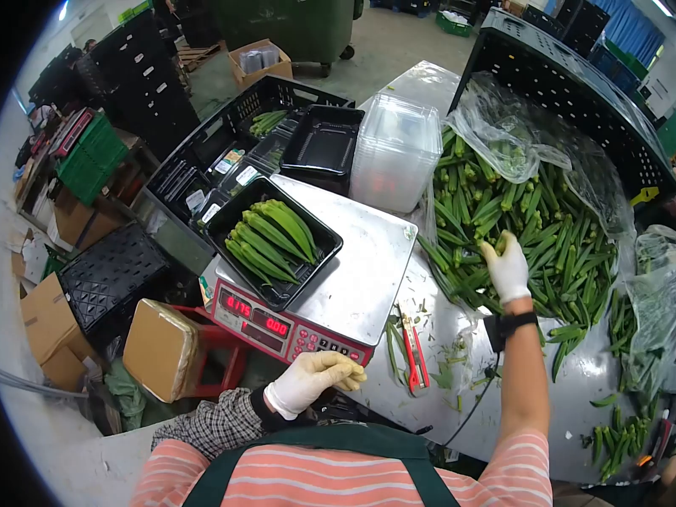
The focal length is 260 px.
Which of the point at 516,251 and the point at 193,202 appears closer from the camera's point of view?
the point at 516,251

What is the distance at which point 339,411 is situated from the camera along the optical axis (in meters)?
0.450

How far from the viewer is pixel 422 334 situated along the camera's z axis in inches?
18.41

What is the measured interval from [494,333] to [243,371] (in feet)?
3.712

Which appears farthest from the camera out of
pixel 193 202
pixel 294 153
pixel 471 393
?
pixel 193 202

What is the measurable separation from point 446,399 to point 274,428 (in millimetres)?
333

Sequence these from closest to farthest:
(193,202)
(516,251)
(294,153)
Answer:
(516,251) → (294,153) → (193,202)

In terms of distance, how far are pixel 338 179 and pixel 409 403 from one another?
45.4cm

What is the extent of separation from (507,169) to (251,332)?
55.4 cm

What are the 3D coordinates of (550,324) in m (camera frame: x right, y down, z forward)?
(0.507, 0.175, 0.452)

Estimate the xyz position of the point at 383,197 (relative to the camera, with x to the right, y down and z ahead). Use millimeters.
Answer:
(96, -121, 540)

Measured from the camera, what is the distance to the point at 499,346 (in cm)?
34.6

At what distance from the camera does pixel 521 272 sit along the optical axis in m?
0.332

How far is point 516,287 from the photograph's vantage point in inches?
12.66

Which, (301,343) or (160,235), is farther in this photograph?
(160,235)

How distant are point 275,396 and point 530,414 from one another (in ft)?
1.104

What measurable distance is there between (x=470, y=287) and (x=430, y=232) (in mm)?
139

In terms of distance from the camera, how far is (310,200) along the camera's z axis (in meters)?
0.451

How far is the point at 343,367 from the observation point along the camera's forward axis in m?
0.295

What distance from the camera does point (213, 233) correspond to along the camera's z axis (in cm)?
42.3

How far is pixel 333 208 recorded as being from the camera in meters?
0.445

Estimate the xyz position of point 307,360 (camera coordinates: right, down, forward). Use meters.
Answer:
(-0.040, 0.133, 0.305)
